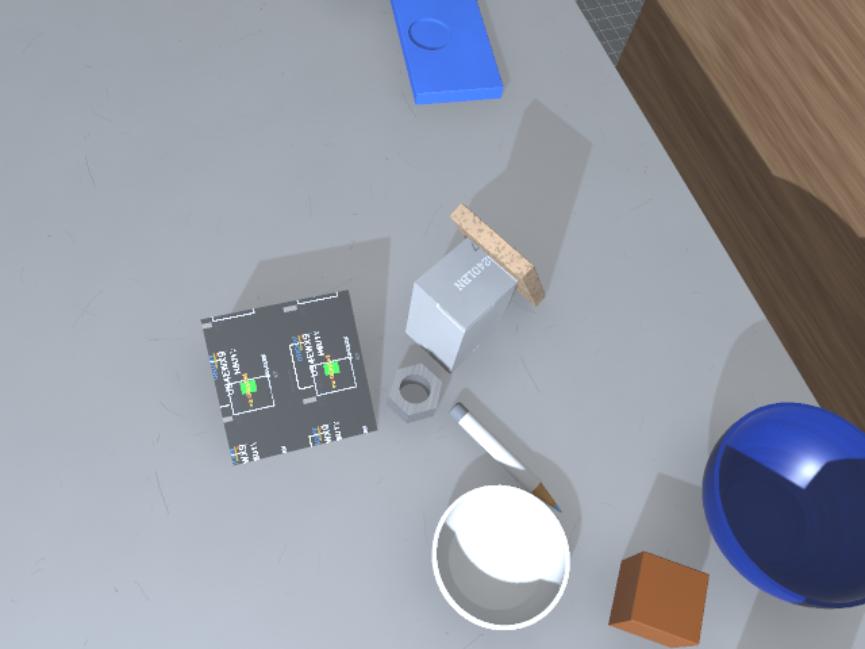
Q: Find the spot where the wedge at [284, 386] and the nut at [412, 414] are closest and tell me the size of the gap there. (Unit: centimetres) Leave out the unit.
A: 1.0
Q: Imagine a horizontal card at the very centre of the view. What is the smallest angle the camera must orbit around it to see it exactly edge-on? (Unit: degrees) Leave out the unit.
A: 64
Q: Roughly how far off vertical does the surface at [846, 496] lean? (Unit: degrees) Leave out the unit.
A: 35
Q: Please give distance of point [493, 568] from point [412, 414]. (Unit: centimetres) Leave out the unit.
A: 10.6
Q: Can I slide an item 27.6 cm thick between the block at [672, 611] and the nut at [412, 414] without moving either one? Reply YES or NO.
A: NO
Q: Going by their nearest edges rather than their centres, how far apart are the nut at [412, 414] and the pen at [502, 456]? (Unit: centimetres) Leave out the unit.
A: 0.9
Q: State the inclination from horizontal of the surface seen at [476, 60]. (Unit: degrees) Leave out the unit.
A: 0
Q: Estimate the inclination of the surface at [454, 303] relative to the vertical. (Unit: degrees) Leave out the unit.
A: 90
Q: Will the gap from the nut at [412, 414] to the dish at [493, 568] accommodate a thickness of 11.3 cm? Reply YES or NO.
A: NO
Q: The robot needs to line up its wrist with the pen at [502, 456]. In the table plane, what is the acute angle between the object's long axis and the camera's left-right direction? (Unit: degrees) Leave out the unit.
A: 45
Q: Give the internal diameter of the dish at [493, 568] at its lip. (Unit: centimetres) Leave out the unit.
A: 7.7
